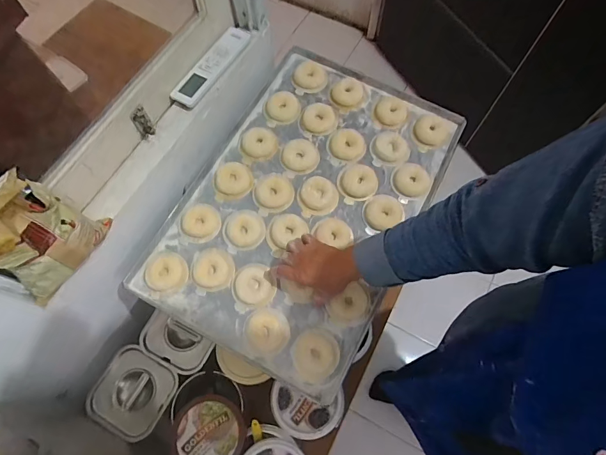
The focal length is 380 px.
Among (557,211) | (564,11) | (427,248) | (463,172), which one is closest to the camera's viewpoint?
(557,211)

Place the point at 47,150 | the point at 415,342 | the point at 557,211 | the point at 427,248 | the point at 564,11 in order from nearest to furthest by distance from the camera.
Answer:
1. the point at 557,211
2. the point at 427,248
3. the point at 47,150
4. the point at 564,11
5. the point at 415,342

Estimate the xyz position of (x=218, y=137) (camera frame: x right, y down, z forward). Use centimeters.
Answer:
(-16.2, -17.4, 72.6)

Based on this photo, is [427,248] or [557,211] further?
[427,248]

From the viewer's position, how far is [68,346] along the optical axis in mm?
650

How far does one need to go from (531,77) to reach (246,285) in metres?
1.102

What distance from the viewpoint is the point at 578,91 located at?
119.5cm

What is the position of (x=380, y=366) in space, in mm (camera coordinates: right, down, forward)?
(257, 459, 1244)

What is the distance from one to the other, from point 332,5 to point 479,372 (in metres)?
1.701

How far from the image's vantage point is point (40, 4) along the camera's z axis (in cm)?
153.4

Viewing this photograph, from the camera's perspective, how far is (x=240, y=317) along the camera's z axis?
25.08 inches

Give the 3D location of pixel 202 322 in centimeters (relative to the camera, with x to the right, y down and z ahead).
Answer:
(-16.9, 16.0, 63.3)

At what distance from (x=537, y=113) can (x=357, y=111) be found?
0.875m

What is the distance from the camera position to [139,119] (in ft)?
2.001

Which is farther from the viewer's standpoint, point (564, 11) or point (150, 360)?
point (564, 11)

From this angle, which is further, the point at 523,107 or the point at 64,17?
the point at 64,17

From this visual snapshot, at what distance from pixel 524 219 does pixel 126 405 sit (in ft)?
2.329

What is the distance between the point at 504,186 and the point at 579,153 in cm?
9.1

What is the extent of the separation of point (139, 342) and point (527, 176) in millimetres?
690

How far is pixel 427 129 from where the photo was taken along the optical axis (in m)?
0.762

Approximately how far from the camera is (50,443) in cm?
50.8

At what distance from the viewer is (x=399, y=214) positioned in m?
0.693

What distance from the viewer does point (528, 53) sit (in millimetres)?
1073
